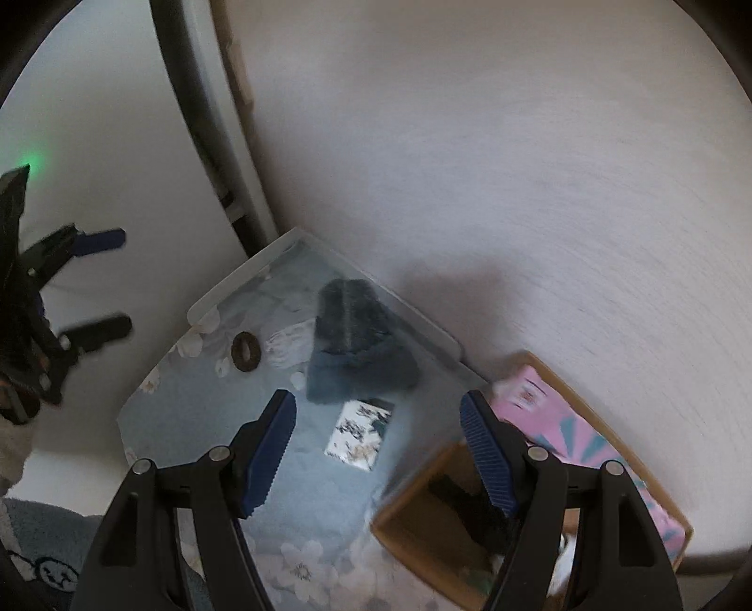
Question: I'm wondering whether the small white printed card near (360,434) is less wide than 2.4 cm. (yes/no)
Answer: no

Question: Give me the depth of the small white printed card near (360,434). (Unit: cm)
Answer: 25.5 cm

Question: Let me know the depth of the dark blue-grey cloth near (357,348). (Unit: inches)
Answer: 10.5 in

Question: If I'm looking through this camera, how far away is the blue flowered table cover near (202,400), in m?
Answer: 0.278 m

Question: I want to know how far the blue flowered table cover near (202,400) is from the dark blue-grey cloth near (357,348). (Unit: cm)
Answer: 19.2 cm

